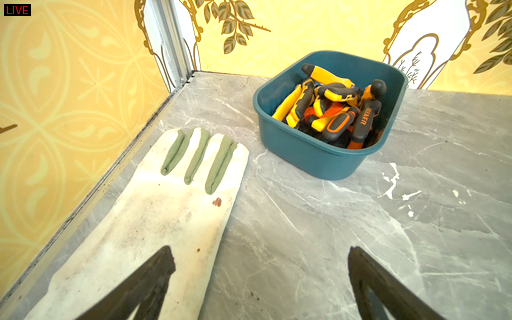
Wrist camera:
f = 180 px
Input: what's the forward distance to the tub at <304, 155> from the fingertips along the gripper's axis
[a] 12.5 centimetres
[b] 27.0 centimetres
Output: [a]
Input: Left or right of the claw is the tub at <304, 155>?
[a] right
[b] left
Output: [a]
